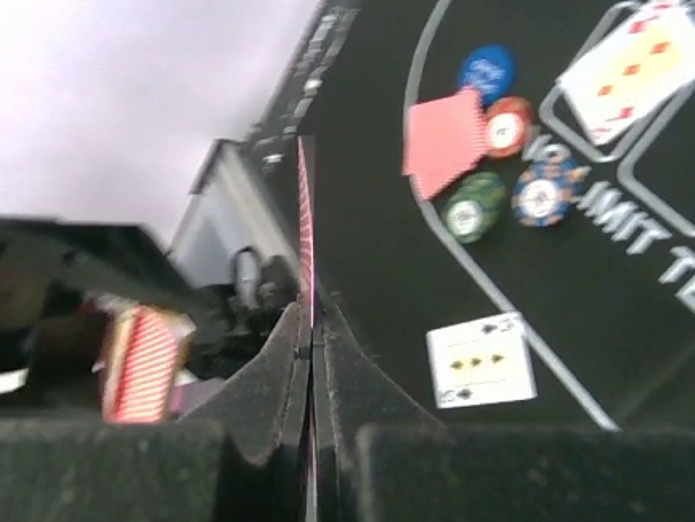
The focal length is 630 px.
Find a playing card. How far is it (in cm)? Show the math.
Location: (477, 355)
Endpoints: (474, 320), (487, 404)
Span in pixels = √((487 - 474)² + (404 - 320)²) = 85 px
Actual span ≈ 6.5 cm
Depth = focal length · actual span / span in pixels = 630 · 6.5 / 85 = 48.2 cm
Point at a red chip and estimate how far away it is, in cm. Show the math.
Location: (509, 118)
Endpoints: (487, 127), (528, 127)
Span in pixels = 528 - 487 = 41 px
Actual span ≈ 3.1 cm
Depth = focal length · actual span / span in pixels = 630 · 3.1 / 41 = 47.6 cm
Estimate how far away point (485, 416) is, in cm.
48.0
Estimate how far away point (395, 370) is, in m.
0.559
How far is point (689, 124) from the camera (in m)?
0.383
